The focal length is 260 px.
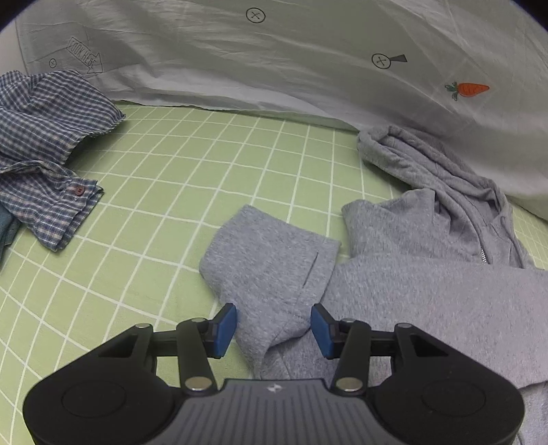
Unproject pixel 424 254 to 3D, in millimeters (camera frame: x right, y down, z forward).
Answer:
(145, 5, 215)

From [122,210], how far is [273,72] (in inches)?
11.90

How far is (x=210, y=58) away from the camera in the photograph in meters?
0.324

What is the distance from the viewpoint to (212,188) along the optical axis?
260 millimetres

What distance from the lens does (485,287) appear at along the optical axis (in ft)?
0.654

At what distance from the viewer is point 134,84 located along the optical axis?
1.195 ft

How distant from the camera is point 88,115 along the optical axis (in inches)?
10.88

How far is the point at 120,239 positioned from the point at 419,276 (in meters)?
0.277

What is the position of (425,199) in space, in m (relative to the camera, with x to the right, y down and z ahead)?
(0.164, -0.053, 0.237)

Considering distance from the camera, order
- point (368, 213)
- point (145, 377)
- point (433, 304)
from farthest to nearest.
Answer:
point (368, 213) → point (433, 304) → point (145, 377)

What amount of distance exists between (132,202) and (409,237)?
0.924ft

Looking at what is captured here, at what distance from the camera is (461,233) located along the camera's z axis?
9.39 inches

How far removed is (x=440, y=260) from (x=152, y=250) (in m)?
0.273

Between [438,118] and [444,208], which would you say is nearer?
[444,208]

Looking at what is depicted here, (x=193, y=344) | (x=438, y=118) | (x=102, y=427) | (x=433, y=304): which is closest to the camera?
(x=102, y=427)

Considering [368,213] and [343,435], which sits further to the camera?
[368,213]

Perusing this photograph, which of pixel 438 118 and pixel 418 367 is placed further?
pixel 438 118

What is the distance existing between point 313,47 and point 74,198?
1.241ft

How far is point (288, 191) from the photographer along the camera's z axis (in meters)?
0.267

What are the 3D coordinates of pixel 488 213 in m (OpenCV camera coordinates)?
(0.335, -0.056, 0.291)

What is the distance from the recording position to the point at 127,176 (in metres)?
0.265

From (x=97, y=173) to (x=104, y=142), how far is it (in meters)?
0.085

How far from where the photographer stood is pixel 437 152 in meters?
0.314
